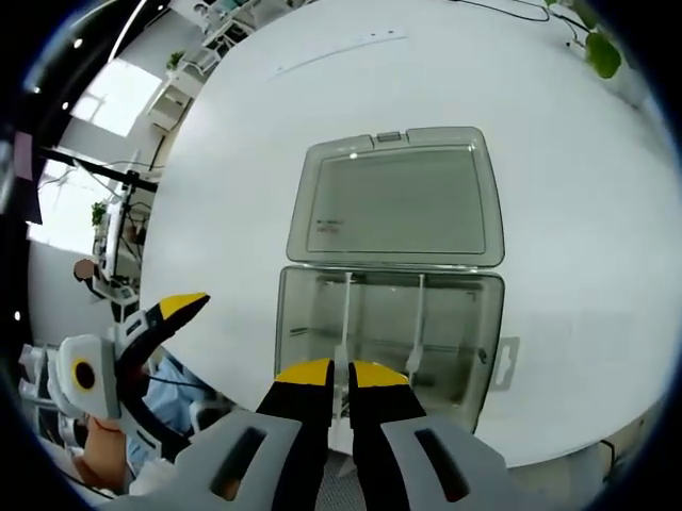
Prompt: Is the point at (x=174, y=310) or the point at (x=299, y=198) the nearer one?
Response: the point at (x=174, y=310)

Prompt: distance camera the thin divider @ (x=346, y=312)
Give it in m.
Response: 0.194 m

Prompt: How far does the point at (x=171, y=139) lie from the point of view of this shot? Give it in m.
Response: 2.754 m

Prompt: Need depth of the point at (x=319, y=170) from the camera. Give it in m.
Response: 0.198 m

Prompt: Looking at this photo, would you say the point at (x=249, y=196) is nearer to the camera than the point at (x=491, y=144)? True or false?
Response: false

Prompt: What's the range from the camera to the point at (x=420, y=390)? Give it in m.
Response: 0.156 m

